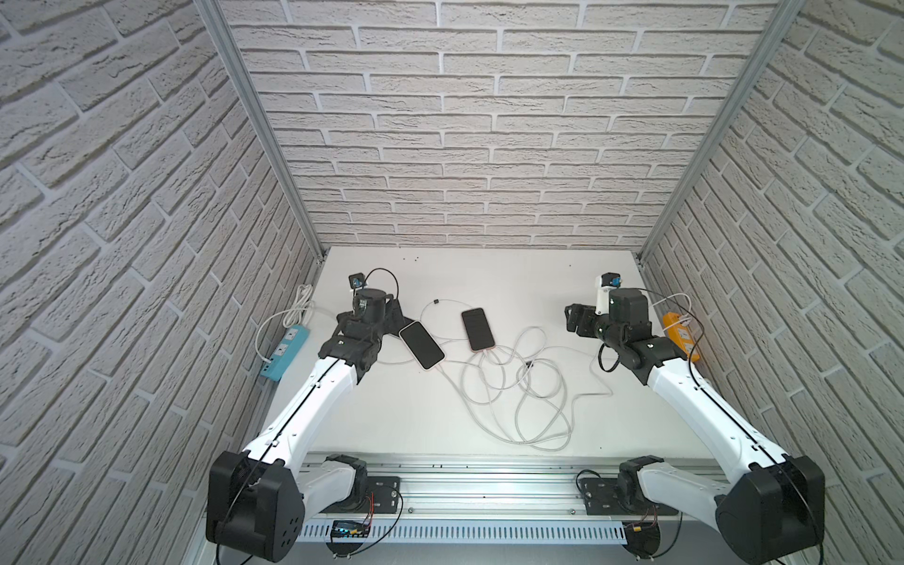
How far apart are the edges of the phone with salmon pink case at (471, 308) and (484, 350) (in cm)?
14.5
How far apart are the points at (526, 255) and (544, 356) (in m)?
0.414
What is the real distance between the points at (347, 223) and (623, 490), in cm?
106.9
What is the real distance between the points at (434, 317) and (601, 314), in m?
0.510
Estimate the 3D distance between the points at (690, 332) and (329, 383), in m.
1.015
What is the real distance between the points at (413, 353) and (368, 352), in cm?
37.2
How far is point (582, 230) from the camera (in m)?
1.183
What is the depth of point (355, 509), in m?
0.723
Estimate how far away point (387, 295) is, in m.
0.653
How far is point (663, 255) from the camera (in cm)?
116.3
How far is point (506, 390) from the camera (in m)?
0.908
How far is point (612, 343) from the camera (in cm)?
66.0
